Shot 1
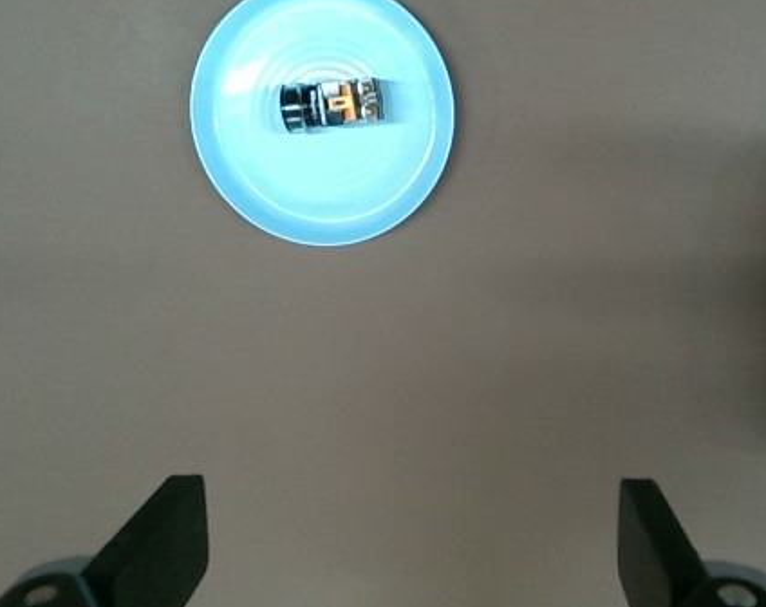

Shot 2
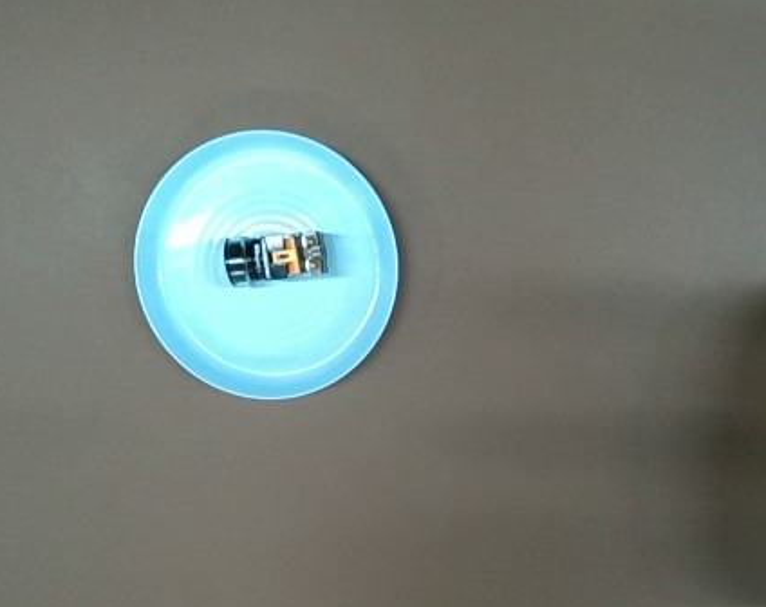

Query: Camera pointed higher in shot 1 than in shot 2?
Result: no
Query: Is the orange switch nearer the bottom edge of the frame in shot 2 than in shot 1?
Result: yes
